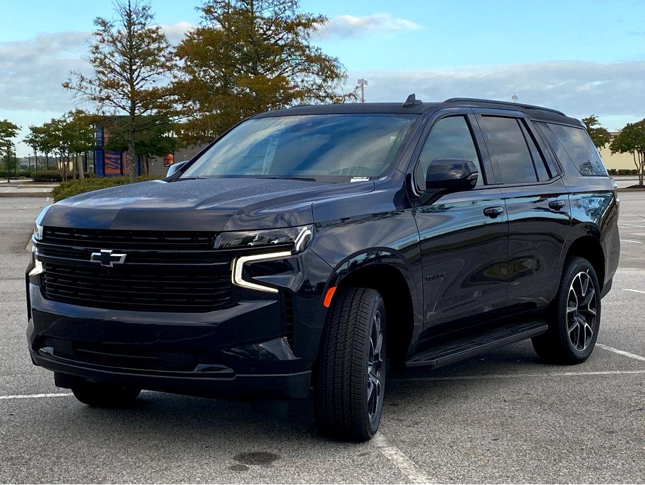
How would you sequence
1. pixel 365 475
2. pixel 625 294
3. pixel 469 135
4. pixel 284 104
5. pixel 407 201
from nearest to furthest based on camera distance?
pixel 365 475 → pixel 407 201 → pixel 469 135 → pixel 625 294 → pixel 284 104

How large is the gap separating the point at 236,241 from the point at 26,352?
12.4 feet

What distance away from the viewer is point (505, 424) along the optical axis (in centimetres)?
539

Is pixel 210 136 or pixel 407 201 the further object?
pixel 210 136

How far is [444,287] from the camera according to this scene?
560 cm

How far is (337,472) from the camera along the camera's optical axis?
4.47 metres

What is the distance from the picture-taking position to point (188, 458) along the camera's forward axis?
185 inches

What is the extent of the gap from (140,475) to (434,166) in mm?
2417

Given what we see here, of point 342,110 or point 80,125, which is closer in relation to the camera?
point 342,110

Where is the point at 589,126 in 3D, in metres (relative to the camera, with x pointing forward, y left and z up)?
(72.06, -20.76, 9.02)

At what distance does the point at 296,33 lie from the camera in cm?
4034

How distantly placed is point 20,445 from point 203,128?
36.5m

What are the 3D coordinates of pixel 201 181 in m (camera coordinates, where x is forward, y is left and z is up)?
(5.62, 0.74, 0.37)

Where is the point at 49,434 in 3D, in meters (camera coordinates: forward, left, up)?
(5.14, 1.52, -1.07)

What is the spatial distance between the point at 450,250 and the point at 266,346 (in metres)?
1.63

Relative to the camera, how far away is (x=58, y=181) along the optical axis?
77438 mm

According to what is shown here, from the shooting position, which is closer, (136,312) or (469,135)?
(136,312)

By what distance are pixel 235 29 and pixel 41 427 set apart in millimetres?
35833

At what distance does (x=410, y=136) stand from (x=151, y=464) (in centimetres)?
254

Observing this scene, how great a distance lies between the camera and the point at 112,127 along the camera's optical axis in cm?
5050

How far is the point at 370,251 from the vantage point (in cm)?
489

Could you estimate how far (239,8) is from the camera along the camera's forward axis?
133 ft

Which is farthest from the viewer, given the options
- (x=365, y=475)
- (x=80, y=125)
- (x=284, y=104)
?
(x=80, y=125)
